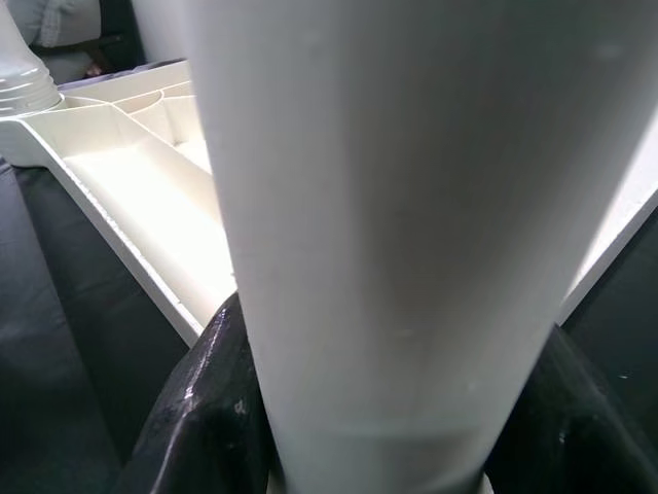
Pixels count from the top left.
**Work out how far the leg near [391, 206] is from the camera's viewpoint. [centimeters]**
Approx. 4.8 centimeters.

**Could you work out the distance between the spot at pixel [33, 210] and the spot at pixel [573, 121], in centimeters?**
Approx. 30.3 centimeters.

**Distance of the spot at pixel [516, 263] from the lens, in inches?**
Approx. 2.1 inches.

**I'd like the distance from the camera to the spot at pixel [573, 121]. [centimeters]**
Approx. 4.4 centimeters.

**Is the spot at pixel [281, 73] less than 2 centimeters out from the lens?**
No.

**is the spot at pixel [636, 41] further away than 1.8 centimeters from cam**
Yes.

